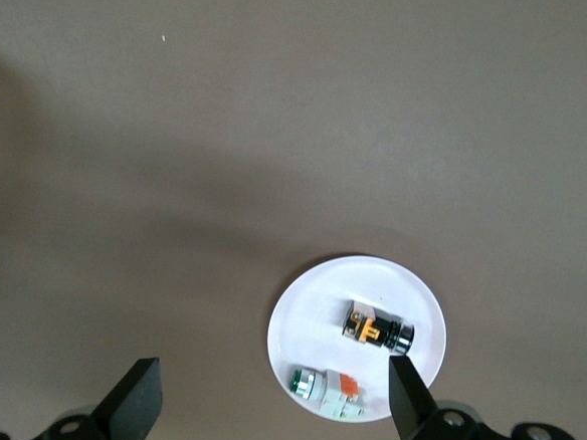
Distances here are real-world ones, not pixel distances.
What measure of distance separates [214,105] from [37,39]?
18.2cm

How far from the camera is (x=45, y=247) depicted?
41.2cm

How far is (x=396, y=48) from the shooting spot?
0.370m

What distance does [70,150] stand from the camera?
39.5 cm

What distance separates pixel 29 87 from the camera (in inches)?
15.23

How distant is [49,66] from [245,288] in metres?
0.294

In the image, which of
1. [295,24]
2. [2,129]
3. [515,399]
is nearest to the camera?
[295,24]

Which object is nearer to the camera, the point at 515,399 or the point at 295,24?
the point at 295,24

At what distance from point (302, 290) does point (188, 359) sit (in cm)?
14.9

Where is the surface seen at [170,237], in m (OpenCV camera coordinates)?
(-0.128, 0.018, 0.406)

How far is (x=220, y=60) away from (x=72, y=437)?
348mm

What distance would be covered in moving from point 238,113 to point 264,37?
7.5 centimetres

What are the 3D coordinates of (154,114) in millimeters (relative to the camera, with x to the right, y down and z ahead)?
(-138, -105, 387)

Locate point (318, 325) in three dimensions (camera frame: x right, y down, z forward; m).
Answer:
(0.026, 0.113, 0.414)

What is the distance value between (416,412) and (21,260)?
44.5 cm

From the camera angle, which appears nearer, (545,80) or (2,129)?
(545,80)

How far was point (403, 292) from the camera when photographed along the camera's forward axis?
40.4 cm

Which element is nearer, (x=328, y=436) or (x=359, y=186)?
(x=359, y=186)

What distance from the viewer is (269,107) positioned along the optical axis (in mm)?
383

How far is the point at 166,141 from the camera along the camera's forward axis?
0.391 metres

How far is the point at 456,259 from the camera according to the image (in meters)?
0.401

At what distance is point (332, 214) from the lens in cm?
39.8

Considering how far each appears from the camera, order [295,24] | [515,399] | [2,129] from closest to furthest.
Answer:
[295,24] < [2,129] < [515,399]
